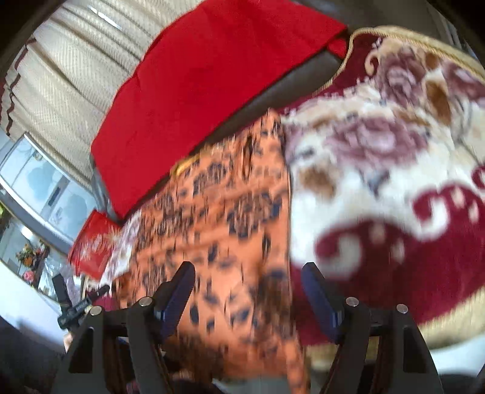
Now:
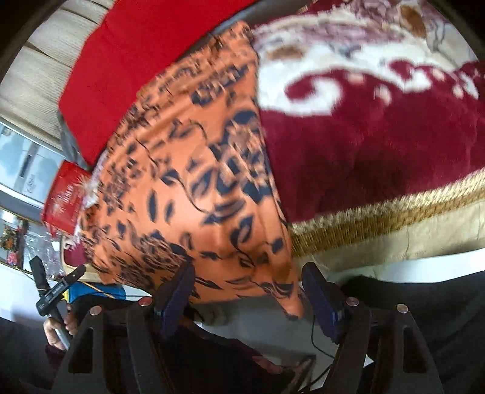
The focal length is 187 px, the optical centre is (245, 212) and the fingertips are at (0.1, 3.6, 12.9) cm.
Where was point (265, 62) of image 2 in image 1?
[297, 188]
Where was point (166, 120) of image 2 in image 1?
[205, 243]
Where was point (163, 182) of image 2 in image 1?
[205, 301]
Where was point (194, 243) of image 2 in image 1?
[230, 352]
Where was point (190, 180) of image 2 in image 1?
[229, 310]
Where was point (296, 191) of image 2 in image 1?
[312, 333]
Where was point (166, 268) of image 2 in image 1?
[200, 357]
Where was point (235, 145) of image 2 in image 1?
[269, 299]
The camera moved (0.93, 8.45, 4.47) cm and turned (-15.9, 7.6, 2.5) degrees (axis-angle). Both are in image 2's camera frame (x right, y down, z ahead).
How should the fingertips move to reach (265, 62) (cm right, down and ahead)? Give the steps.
Match in image 1: (297, 188)
Lens distortion: too large to triangulate
Depth ≈ 15.4 cm
Right of the camera ≈ 2.1 cm
Down from the camera ≈ -16.3 cm
Offset = (right, down, depth) - fingertips = (2.1, -16.3, 15.4) - (0.1, 3.6, 12.9) = (2.0, -19.9, 2.5) cm
Would the fingertips close on that exact spot? no
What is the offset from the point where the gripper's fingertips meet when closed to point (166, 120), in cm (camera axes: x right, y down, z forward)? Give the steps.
Match in image 1: (205, 243)
Lens distortion: too large to triangulate
Depth ≈ 18.8 cm
Right of the camera ≈ -9.4 cm
Down from the camera ≈ -10.8 cm
Offset = (right, down, depth) - fingertips = (-9.4, -10.8, 18.8) - (0.1, 3.6, 12.9) = (-9.5, -14.4, 5.9) cm
Would the fingertips close on that exact spot? no
